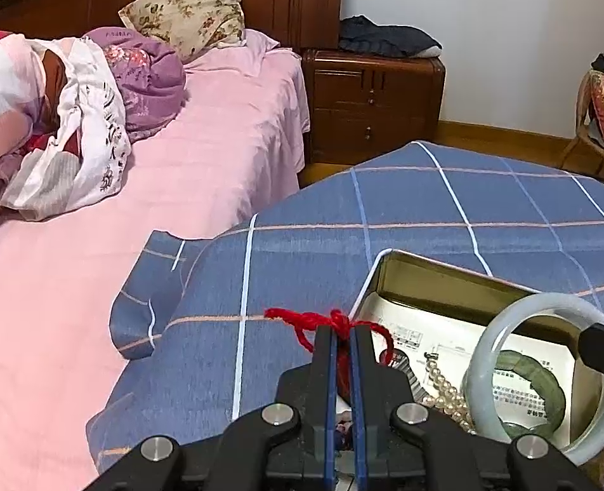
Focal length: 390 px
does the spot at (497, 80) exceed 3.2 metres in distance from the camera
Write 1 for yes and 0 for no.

0

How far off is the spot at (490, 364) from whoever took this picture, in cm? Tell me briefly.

The spot at (490, 364) has a depth from the camera of 12.7 centimetres.

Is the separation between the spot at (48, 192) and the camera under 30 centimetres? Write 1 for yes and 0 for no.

0

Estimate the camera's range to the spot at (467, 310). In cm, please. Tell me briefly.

The camera is separated from the spot at (467, 310) by 24.0 centimetres.

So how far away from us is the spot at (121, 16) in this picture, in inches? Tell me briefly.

The spot at (121, 16) lies at roughly 48.8 inches from the camera.

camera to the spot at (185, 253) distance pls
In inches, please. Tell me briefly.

The spot at (185, 253) sits 19.6 inches from the camera.

